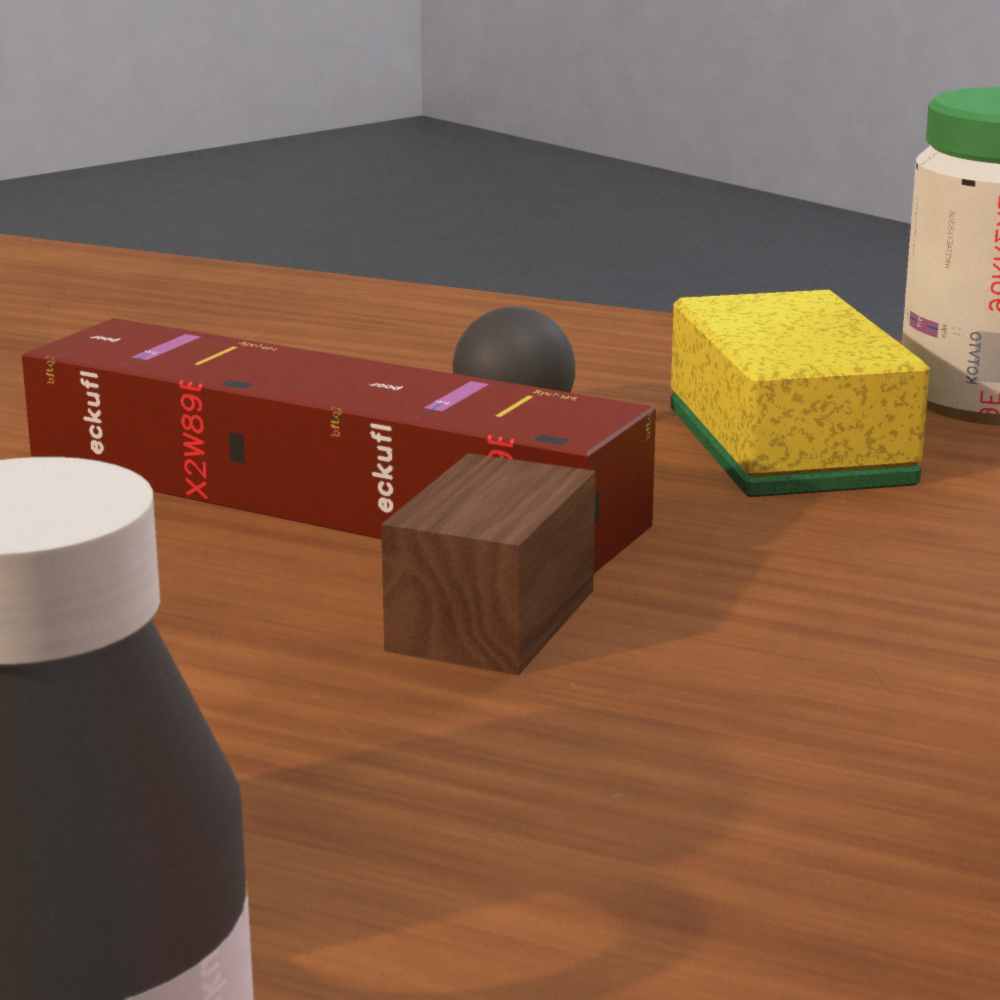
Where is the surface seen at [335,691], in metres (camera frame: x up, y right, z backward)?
(-0.045, -0.039, -0.469)

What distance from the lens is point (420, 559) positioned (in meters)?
0.476

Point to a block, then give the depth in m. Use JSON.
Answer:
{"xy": [488, 562], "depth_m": 0.469}

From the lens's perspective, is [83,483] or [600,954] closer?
[83,483]

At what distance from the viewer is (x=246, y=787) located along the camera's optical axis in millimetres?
427

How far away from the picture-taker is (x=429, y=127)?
4.411m

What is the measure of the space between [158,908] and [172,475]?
1.209ft

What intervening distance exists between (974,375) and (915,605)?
0.147 m

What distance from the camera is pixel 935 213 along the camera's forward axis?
63.2 centimetres

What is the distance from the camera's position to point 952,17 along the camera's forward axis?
11.111 feet

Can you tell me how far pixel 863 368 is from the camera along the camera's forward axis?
579mm

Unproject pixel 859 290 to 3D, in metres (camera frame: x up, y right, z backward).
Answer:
(0.332, 0.570, -3.140)

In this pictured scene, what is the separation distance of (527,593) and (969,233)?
0.759 feet

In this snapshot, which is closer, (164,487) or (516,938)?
(516,938)

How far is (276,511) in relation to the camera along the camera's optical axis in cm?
57.0

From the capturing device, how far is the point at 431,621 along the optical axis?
481mm

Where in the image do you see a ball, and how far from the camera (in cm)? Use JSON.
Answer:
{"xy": [516, 350], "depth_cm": 61.9}

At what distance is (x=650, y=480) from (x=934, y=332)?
5.51 inches

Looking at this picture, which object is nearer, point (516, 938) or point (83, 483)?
point (83, 483)
